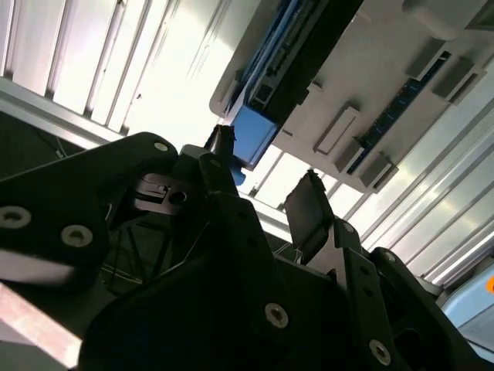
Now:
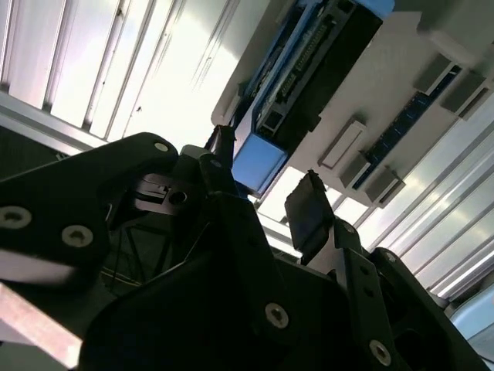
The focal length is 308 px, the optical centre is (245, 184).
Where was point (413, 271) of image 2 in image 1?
[408, 260]
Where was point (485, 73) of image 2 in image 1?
[474, 60]
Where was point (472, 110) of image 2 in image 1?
[461, 96]
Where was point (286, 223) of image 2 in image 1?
[283, 210]
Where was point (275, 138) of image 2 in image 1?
[266, 111]
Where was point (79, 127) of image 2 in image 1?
[81, 114]
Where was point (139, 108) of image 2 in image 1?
[139, 96]
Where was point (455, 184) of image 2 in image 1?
[445, 172]
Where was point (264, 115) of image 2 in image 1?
[255, 88]
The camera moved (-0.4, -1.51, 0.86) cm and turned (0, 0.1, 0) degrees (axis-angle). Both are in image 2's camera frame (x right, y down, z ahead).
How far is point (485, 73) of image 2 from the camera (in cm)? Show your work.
Match in image 1: (474, 60)
Lens distortion: small
Without the rotation = (474, 60) rotated by (0, -0.1, 0) degrees = (473, 60)
Disparity in y = 60 - 73 = -13 px
Pixels from centre = 60 - 184 = -124 px
Depth = (focal length × move down - pixels from centre × move ahead) / disparity = (308 × (-1.51) - (-124) × 0.86) / (-13) = (-465.08 - (-106.64)) / (-13) = -358.44 / (-13) = 27.6 cm
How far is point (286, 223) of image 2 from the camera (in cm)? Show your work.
Match in image 1: (283, 210)
Lens distortion: small
Without the rotation = (283, 210) rotated by (0, -0.1, 0) degrees = (282, 210)
Disparity in y = 210 - 223 = -13 px
Pixels from centre = 210 - 184 = 26 px
Depth = (focal length × move down - pixels from centre × move ahead) / disparity = (308 × (-1.51) - 26 × 0.86) / (-13) = (-465.08 - 22.36) / (-13) = -487.44 / (-13) = 37.5 cm
